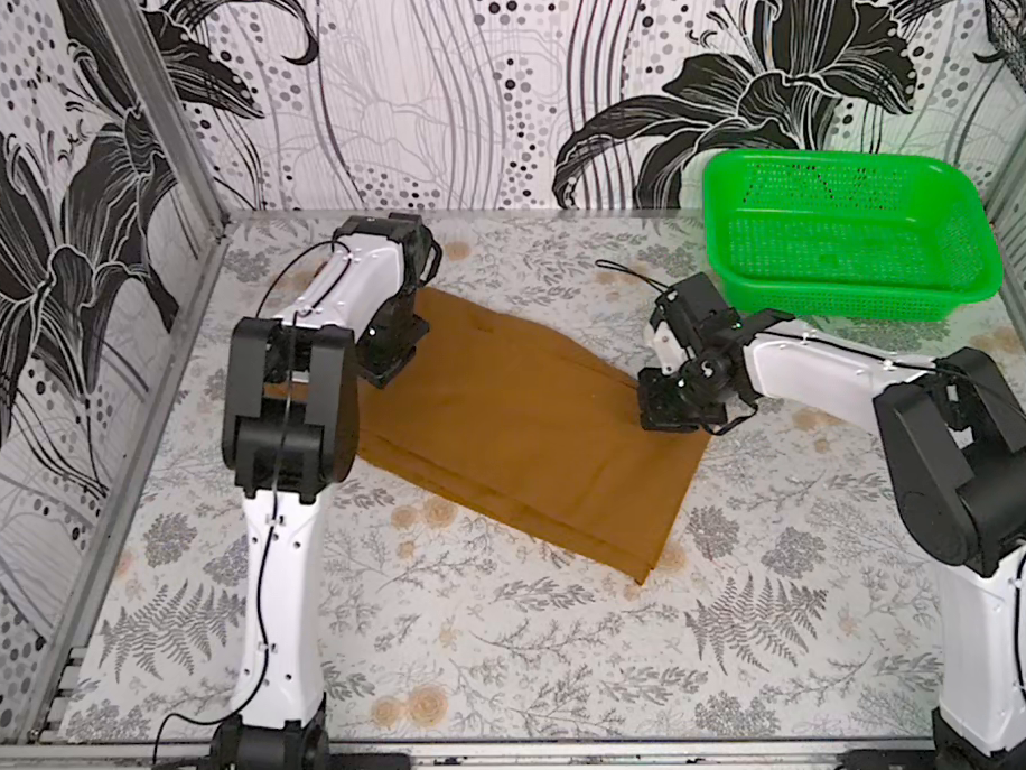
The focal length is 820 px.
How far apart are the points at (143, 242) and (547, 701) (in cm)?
77.1
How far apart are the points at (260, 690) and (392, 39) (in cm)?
75.5
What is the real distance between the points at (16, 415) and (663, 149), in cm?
86.1
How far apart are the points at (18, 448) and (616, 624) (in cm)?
64.3
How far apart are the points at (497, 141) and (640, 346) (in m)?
0.36
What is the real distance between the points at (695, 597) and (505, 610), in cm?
20.2
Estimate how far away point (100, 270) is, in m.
0.99
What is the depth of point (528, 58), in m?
1.08
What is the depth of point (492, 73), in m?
1.09
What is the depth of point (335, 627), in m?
0.86
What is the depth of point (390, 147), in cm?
118.3
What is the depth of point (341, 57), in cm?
106.9
